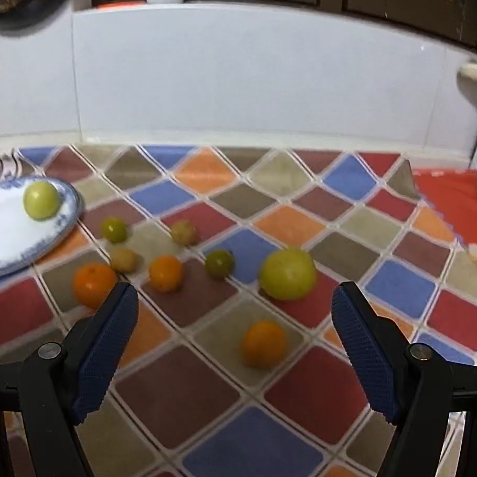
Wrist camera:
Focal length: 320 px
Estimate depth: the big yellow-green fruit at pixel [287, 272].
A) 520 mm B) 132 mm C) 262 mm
C) 262 mm
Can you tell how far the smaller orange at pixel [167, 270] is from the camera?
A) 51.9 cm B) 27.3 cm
B) 27.3 cm
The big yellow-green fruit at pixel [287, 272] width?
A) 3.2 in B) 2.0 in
B) 2.0 in
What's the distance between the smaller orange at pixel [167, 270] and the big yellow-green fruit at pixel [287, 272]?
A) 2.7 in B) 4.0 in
B) 4.0 in
